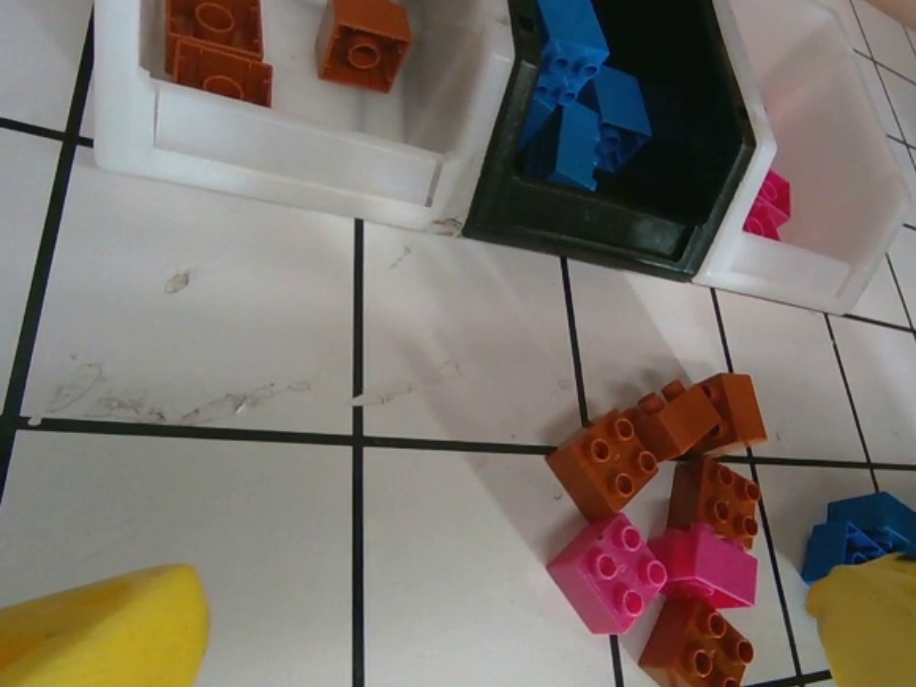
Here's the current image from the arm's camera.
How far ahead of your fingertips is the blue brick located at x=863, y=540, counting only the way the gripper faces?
About 15.9 centimeters.

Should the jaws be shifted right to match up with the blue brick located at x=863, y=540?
Yes.

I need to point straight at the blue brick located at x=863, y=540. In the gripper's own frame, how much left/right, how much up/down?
16.9 centimeters right, 13.1 centimeters down.

